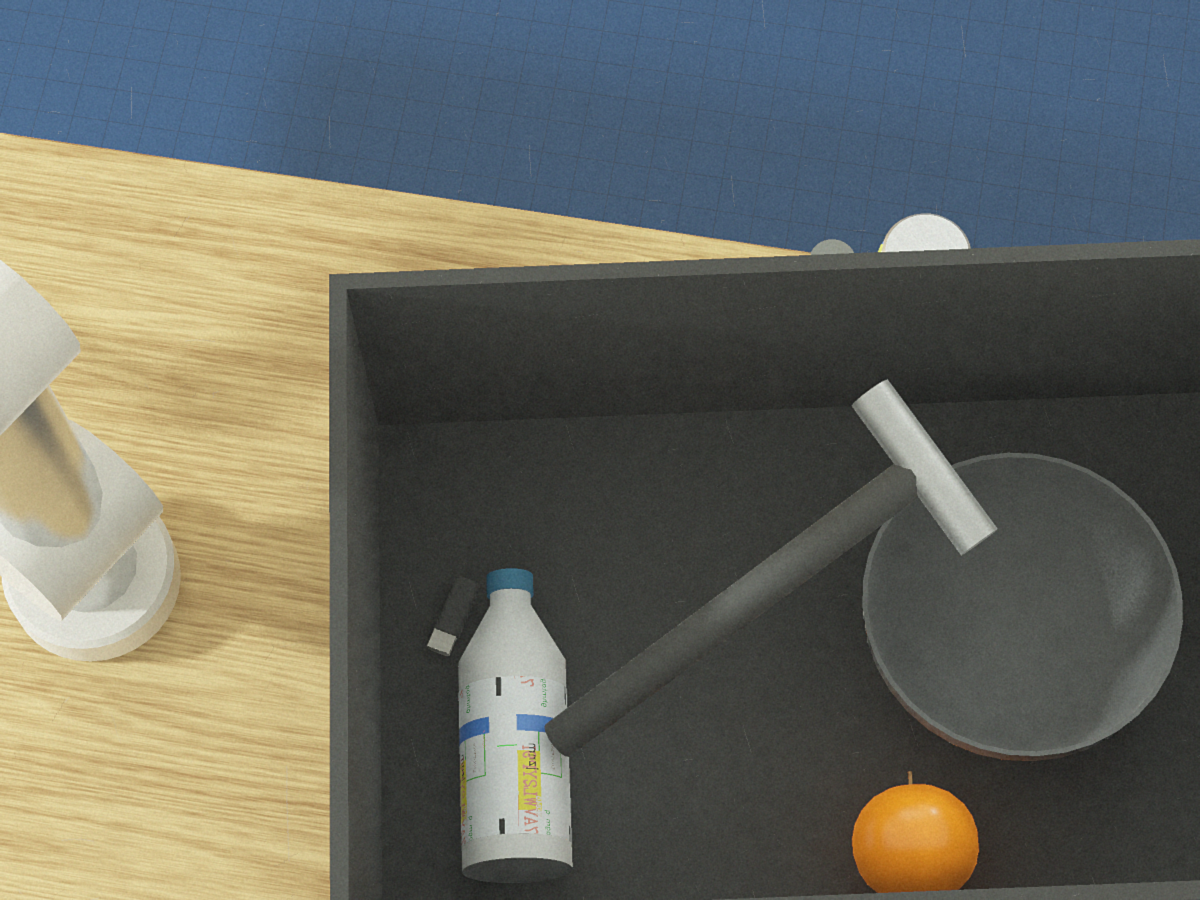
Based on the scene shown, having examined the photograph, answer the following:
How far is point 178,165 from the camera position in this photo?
197.3cm

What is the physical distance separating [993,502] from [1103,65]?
967 millimetres

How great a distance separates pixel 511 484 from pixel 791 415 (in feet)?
0.64

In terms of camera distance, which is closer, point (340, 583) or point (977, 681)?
point (340, 583)

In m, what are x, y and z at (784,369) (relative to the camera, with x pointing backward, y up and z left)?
(-1.832, 0.052, -0.120)

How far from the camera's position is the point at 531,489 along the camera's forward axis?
187.6 centimetres

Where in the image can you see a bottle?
(512, 743)

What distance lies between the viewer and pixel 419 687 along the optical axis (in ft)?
5.99

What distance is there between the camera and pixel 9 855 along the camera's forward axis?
5.882ft

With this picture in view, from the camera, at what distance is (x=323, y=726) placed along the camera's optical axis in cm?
182.1

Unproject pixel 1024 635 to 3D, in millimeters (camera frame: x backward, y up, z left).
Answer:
(-1829, -120, -275)

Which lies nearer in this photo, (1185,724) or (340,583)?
(340,583)

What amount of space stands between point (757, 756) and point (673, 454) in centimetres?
21.5

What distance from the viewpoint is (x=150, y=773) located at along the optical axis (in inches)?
71.31

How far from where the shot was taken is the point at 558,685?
5.814ft

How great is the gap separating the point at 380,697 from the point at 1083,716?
450 millimetres

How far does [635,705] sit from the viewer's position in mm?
1728
